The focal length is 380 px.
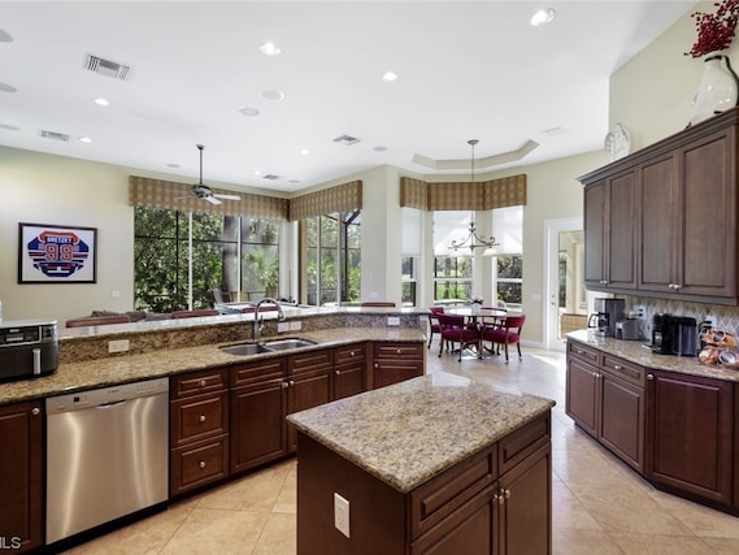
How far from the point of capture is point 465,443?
1.39 meters

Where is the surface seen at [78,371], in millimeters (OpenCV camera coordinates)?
(-1834, 588, 2268)

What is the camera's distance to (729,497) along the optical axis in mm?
2437

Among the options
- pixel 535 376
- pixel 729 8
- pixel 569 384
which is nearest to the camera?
pixel 729 8

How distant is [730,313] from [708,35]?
6.44 ft

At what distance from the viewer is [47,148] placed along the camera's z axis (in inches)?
228

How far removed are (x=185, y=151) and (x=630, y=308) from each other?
6489mm

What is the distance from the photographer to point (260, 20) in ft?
9.68

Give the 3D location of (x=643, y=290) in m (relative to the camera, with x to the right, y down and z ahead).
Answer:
(2.20, 0.10, 3.15)

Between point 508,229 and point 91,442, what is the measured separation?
738 cm

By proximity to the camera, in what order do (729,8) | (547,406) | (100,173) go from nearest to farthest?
(547,406) → (729,8) → (100,173)

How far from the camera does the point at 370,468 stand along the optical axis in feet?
3.99

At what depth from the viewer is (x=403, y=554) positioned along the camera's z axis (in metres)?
1.16

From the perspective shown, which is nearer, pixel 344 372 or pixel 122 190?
pixel 344 372

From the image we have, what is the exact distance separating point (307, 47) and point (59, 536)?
3875mm

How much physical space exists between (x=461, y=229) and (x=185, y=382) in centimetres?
670

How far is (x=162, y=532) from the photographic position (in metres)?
2.17

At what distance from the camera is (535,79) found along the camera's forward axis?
4.06 m

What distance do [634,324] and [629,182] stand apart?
127cm

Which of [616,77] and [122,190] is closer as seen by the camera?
[616,77]

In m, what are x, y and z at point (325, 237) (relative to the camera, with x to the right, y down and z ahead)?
(-1.06, -0.95, 8.79)

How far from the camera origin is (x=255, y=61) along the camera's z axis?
352 centimetres

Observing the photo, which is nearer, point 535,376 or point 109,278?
point 535,376
